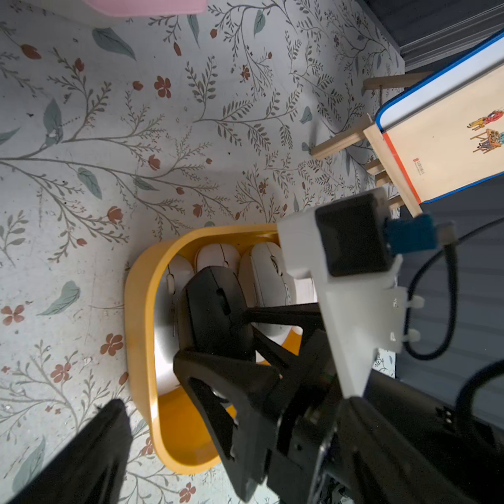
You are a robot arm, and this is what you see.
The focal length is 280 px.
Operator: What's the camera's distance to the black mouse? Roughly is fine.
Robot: about 7 in
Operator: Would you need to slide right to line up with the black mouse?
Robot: no
